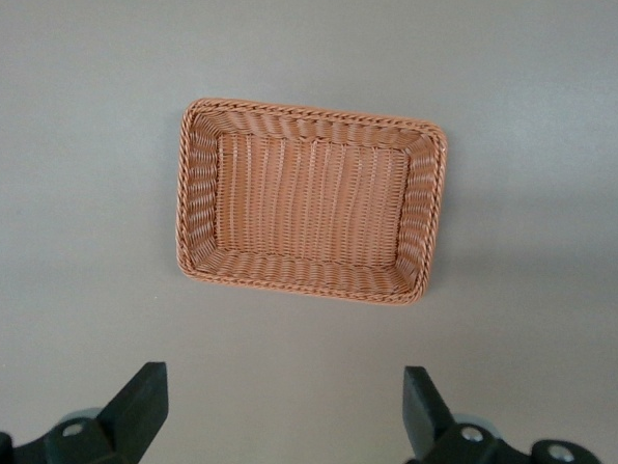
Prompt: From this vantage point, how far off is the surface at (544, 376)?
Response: 61.2 centimeters

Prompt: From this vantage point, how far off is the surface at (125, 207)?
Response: 61.1 centimeters

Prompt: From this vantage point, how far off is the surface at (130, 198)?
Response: 60.8 centimeters

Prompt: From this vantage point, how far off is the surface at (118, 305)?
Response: 63.7 centimeters

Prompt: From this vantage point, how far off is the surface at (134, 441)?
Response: 12.3 centimeters

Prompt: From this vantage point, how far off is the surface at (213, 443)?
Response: 66.6 centimeters

